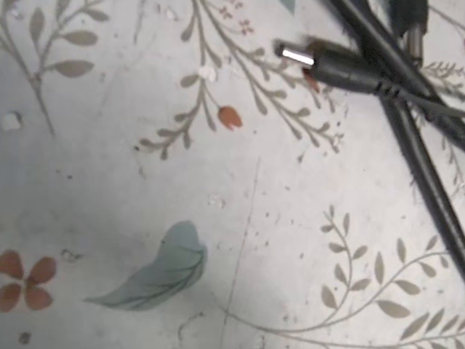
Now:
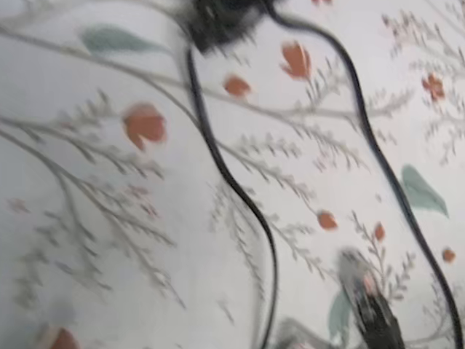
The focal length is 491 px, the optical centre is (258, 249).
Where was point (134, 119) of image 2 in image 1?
out of view
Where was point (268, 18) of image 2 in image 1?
out of view
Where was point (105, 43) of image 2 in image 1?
out of view
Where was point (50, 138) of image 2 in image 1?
out of view
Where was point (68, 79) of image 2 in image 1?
out of view
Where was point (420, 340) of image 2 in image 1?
out of view
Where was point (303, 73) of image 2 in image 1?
out of view
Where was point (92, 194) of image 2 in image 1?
out of view
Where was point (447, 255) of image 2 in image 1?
out of view
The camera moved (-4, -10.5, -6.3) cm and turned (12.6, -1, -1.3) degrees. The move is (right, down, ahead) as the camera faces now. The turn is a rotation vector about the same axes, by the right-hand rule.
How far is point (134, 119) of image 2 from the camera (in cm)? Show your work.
Same point in image 1: out of view, so can't triangulate
Depth by eye ≈ 17.2 cm
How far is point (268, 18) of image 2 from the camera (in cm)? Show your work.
Same point in image 1: out of view, so can't triangulate
Depth by eye ≈ 20.6 cm
